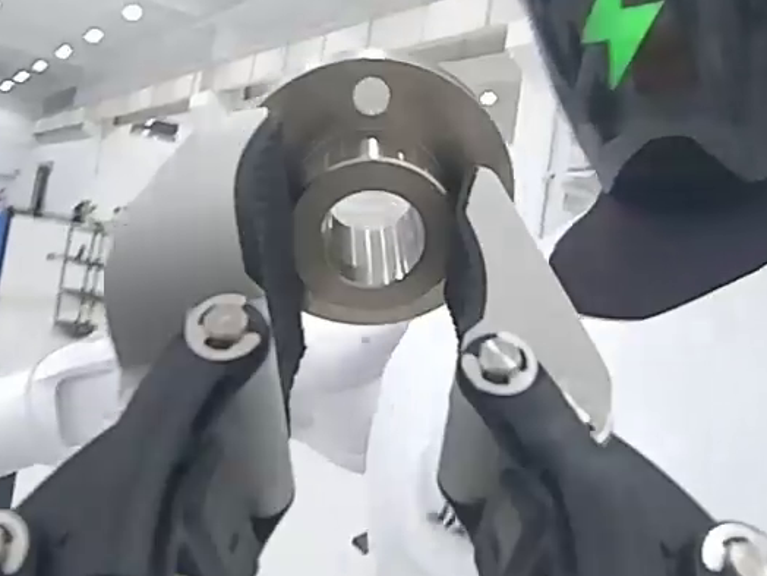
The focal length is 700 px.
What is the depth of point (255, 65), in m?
8.981
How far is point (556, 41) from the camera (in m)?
0.369
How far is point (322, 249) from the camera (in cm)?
13.4
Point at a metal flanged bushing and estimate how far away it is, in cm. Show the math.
Position in the image: (356, 251)
Edges: (375, 57), (420, 313)
Apparent size = √((420 − 375)² + (313 − 57)²) = 260 px
True size ≈ 5.1 cm
Depth = focal length × true size ÷ apparent size = 700 × 5.1 ÷ 260 = 13.7 cm
